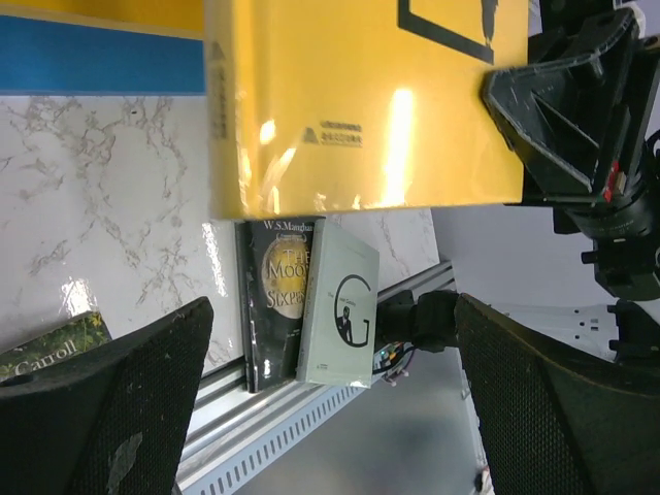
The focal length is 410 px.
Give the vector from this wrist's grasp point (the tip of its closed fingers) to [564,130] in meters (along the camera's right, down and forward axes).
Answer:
(0.108, -0.074, 0.037)

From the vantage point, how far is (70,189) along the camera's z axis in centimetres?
36.0

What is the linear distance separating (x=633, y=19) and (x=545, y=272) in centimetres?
69.3

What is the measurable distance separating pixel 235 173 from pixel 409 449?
75.1 centimetres

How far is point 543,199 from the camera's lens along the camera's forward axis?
205 mm

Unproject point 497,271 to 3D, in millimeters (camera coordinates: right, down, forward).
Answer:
(351, 49, 873)

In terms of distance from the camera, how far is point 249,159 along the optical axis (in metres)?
0.094

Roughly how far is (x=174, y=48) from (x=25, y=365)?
345mm

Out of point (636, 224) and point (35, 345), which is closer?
point (636, 224)

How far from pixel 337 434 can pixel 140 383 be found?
1.806 ft

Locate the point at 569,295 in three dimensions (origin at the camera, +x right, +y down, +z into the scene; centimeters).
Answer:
(46.3, 9.1, 79.2)

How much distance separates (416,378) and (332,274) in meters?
0.332

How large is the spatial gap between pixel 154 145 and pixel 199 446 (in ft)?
1.053

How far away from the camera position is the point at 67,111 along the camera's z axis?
0.364 metres

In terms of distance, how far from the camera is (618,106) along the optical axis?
193 mm

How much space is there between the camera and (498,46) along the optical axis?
161mm

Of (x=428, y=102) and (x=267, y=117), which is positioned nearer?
(x=267, y=117)

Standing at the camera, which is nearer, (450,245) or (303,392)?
(303,392)

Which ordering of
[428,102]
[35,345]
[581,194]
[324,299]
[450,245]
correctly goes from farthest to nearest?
[450,245]
[324,299]
[35,345]
[581,194]
[428,102]

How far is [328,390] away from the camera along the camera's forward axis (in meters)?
0.583

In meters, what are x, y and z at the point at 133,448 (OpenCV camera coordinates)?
(-0.045, 0.044, 0.089)

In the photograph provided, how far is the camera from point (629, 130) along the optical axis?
201 mm

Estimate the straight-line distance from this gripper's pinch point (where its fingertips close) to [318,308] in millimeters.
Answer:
383

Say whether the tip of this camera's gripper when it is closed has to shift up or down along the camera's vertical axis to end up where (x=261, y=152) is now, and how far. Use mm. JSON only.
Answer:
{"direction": "up", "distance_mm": 42}

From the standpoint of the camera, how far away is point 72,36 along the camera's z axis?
36.6cm

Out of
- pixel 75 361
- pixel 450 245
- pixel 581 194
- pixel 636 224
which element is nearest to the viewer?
pixel 75 361

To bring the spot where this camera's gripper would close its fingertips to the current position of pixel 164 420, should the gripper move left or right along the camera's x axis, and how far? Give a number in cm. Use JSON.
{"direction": "left", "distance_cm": 4.3}
